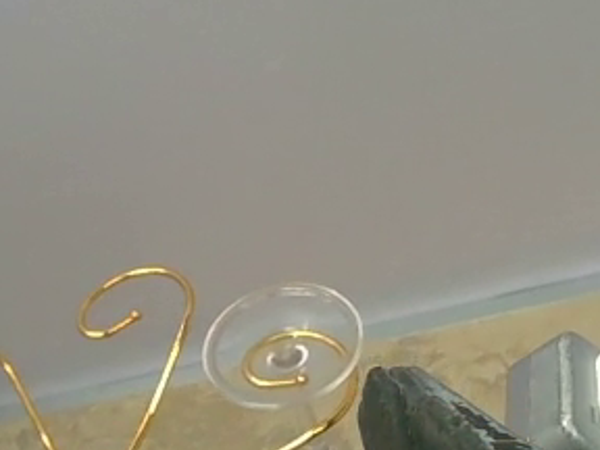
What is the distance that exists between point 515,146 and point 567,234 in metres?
0.12

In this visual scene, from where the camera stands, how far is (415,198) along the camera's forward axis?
2.473 feet

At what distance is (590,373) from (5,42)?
48.0 centimetres

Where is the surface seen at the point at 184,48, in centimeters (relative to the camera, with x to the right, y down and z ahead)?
(-8.2, -12.3, 62.6)

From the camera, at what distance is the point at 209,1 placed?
23.86 inches

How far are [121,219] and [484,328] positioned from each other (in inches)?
13.11

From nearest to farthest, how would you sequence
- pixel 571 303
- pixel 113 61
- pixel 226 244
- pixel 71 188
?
pixel 113 61 → pixel 71 188 → pixel 226 244 → pixel 571 303

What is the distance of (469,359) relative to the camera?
79.0cm

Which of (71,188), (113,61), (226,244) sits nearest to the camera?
(113,61)

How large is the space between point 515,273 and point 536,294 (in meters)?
0.03

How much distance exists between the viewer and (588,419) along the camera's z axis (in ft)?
0.78

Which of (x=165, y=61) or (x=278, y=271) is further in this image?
(x=278, y=271)

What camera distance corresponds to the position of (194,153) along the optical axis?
2.260ft

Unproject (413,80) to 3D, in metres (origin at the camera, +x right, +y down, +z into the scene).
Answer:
(0.082, -0.107, 0.674)

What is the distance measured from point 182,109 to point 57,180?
0.384ft

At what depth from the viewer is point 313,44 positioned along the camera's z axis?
0.64 metres

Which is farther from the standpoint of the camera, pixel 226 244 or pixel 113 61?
pixel 226 244

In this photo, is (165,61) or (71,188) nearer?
(165,61)

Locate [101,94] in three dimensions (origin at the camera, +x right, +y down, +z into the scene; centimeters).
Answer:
(-14.6, -9.5, 64.1)

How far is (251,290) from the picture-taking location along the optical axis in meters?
0.80

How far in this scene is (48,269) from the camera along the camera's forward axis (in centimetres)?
74.8

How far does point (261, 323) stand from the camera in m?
0.40

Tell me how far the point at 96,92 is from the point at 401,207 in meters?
0.27
